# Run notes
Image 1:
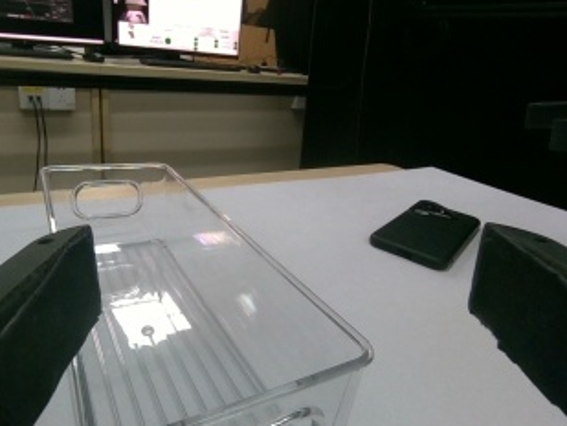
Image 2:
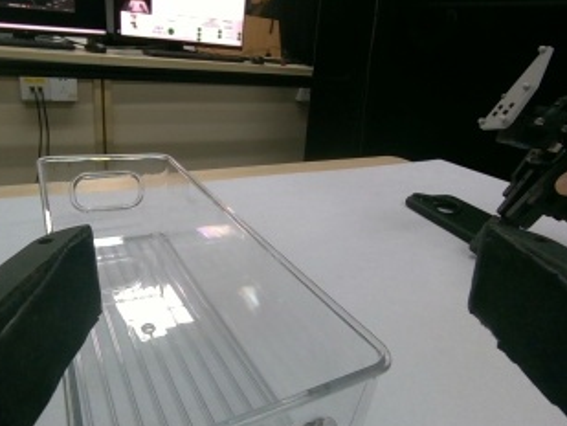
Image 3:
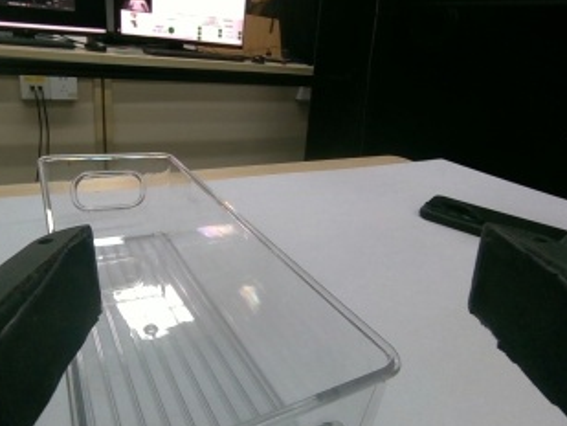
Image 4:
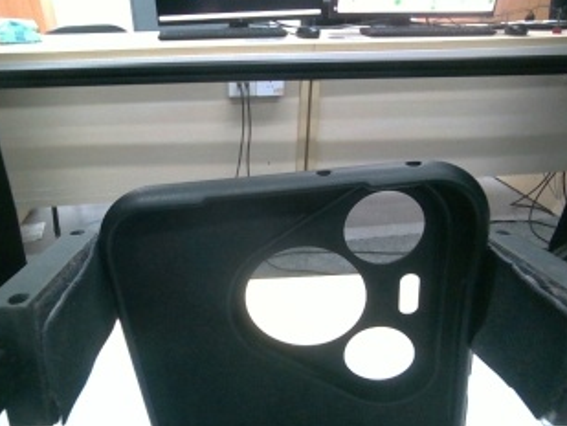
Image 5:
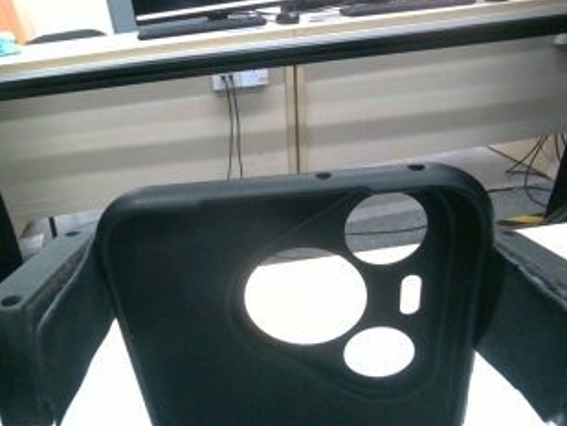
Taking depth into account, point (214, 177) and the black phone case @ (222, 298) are 1315 millimetres apart.
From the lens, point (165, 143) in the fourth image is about 1277 millimetres away.
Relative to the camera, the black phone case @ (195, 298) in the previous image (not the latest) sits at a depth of 84 millimetres.
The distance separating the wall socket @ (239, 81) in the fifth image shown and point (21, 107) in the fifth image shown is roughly 663 millimetres.
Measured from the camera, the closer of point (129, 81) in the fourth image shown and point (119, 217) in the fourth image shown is point (119, 217) in the fourth image shown.
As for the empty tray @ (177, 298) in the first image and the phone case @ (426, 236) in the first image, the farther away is the phone case.
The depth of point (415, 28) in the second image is 1550 millimetres.
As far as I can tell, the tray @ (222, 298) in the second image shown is 258 millimetres from the camera.
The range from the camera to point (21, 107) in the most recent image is 1117 millimetres.
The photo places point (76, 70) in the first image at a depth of 1003 millimetres.
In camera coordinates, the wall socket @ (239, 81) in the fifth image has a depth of 1232 millimetres.
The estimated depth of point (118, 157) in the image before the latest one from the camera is 1266 millimetres.
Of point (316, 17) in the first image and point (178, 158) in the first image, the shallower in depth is point (316, 17) in the first image.
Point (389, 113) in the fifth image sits 1440 millimetres from the camera.
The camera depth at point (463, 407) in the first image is 234 millimetres.
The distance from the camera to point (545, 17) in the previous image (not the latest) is 1839 millimetres.
